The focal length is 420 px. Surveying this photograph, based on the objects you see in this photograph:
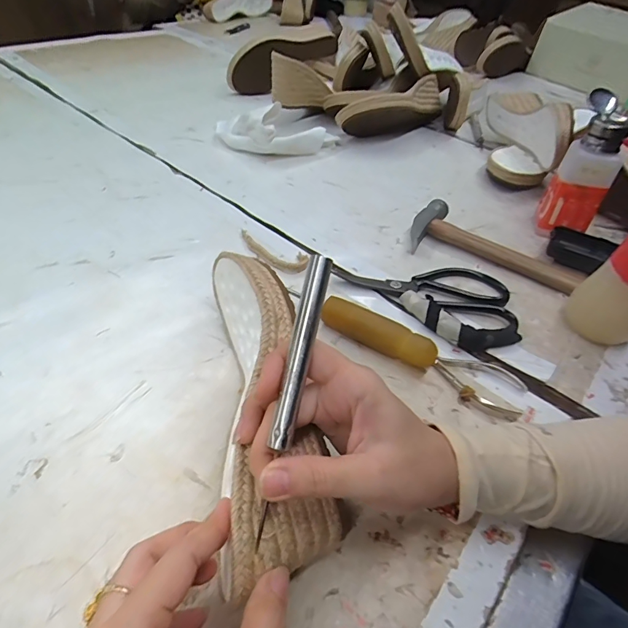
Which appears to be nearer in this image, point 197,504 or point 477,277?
point 197,504

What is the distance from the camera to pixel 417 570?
0.248m

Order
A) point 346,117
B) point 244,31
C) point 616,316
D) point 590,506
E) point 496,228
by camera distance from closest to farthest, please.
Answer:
1. point 590,506
2. point 616,316
3. point 496,228
4. point 346,117
5. point 244,31

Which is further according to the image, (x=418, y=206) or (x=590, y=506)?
(x=418, y=206)

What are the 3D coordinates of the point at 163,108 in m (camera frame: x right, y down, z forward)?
(-0.260, -0.354, 0.717)

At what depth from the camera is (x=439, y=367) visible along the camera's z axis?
361 millimetres

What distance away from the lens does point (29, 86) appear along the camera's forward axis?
710 mm

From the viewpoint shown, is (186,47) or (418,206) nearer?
(418,206)

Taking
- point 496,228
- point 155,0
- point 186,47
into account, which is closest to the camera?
point 496,228

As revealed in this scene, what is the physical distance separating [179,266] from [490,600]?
37.1cm

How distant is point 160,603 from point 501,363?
1.035 ft

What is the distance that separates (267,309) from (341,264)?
19.6 centimetres

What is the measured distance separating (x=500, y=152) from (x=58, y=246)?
0.599 metres

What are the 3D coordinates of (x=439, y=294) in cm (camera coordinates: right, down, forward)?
(12.8, -2.0, 42.7)

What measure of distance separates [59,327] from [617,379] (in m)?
0.487

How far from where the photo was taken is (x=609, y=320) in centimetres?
38.3

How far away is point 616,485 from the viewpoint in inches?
9.71

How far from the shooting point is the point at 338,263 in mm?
458

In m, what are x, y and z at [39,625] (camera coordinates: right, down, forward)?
(-0.141, 0.160, 0.214)

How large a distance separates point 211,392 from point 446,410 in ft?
0.611

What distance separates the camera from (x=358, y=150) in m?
0.661

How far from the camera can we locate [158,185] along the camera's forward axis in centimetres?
53.1

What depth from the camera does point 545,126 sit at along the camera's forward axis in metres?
0.571
